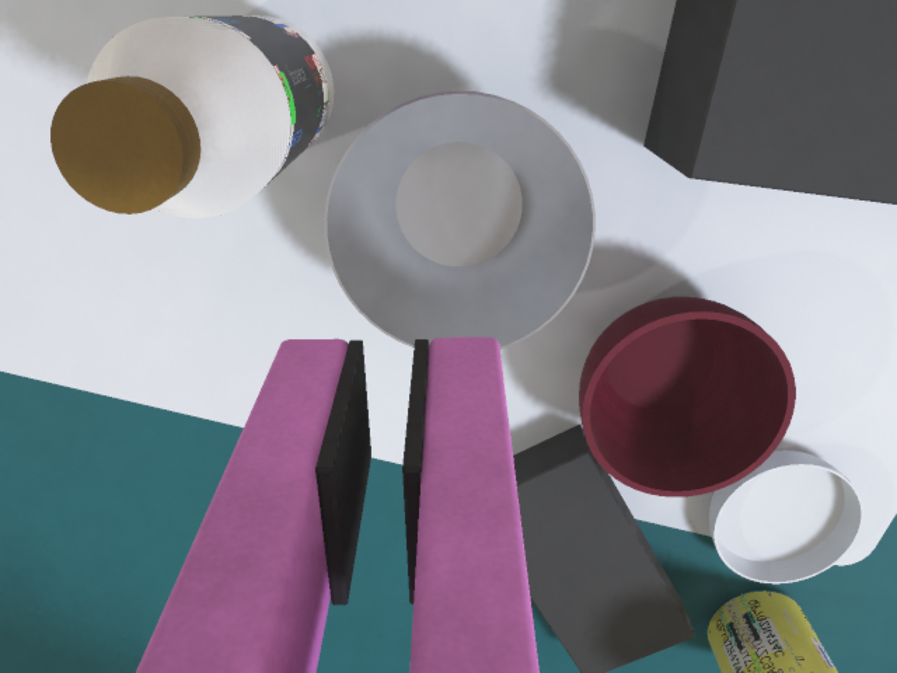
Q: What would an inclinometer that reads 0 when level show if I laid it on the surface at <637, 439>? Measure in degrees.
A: 65
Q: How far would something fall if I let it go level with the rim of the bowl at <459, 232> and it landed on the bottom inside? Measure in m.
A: 0.041
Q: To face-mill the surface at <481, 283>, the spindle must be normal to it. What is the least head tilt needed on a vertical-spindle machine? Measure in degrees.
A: 60
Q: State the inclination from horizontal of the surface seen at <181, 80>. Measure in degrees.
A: 64
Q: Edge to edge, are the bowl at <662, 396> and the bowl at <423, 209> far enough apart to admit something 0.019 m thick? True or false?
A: true
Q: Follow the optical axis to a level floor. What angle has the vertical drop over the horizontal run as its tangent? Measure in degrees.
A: 66
